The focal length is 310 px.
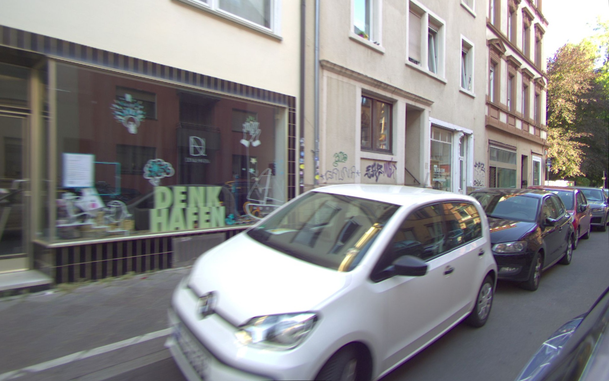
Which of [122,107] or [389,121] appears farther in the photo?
[389,121]

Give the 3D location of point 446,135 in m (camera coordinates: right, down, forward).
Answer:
(5.66, -1.91, 12.25)

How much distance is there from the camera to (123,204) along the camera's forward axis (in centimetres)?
456

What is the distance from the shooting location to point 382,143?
31.8 feet

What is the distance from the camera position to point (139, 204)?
5250 mm

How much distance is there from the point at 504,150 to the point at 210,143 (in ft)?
52.8

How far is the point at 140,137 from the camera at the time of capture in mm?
5197

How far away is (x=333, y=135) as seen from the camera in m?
7.42

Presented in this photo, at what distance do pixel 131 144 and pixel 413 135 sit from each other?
861cm

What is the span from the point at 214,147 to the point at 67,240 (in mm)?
2742

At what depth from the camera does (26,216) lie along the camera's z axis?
4.38 m

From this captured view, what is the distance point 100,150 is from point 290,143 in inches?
131

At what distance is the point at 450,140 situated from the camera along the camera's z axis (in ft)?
38.9

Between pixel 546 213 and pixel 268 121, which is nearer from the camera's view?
pixel 546 213

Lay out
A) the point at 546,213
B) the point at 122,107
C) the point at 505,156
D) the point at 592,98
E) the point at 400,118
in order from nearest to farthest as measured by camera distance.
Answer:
the point at 122,107 → the point at 546,213 → the point at 400,118 → the point at 505,156 → the point at 592,98

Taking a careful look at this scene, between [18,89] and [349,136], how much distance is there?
727cm

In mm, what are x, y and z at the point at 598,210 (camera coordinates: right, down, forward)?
(10320, 767, 10907)

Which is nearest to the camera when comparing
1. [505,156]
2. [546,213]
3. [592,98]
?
[546,213]

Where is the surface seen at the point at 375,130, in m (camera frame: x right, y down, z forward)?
(2.09, -1.53, 8.78)

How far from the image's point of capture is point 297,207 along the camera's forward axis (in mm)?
3227

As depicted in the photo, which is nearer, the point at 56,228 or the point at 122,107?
the point at 56,228

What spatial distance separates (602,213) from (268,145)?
1176cm

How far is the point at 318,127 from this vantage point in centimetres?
692
